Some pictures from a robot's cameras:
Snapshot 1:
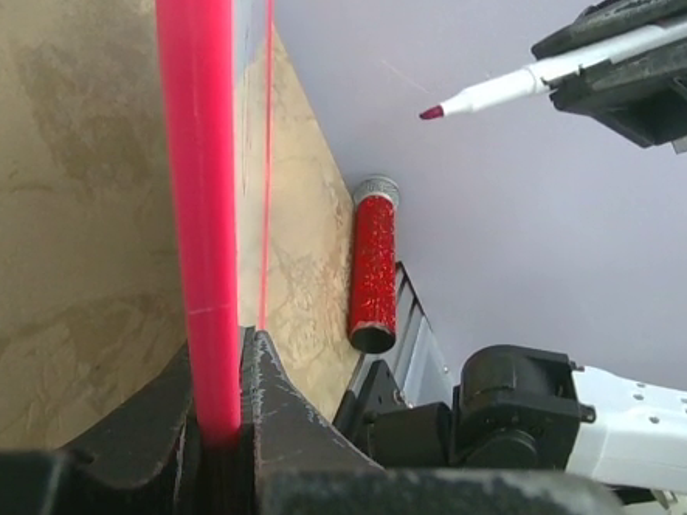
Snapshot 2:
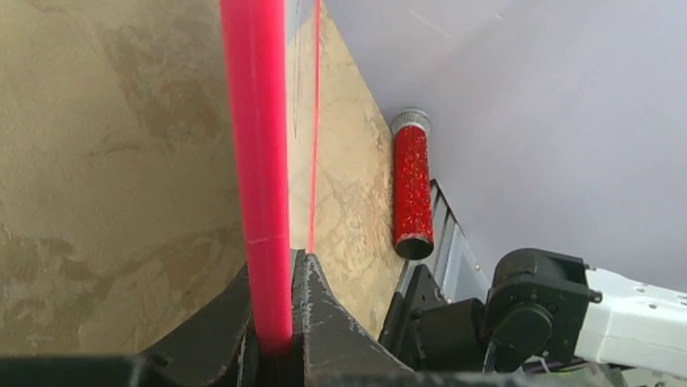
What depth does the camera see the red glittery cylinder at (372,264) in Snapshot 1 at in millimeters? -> Approximately 566 millimeters.
